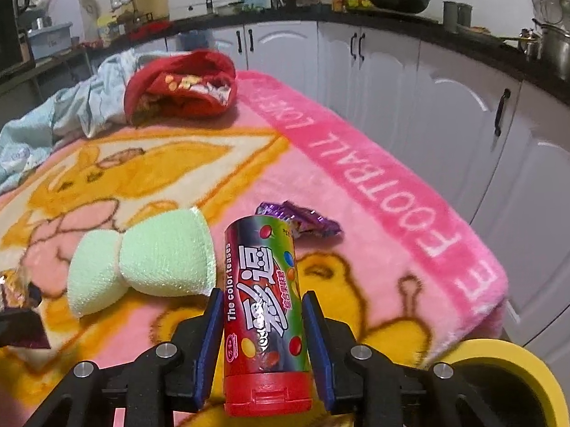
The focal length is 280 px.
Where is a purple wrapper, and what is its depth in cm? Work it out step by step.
Pixel: (302, 222)
Edges: (263, 202), (328, 237)
Span in the image = √((328 - 263)² + (237 - 202)²) = 74 px
Actual span ≈ 6.7 cm
Depth = focal length · actual span / span in the image = 280 · 6.7 / 74 = 25.4 cm
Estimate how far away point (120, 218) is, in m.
0.28
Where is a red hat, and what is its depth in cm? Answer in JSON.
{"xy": [179, 85], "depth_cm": 38.9}
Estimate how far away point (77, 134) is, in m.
0.47
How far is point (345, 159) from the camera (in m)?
0.33
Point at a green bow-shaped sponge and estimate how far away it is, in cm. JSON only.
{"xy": [143, 267], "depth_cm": 18.7}
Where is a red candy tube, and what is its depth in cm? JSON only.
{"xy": [264, 322], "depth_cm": 10.1}
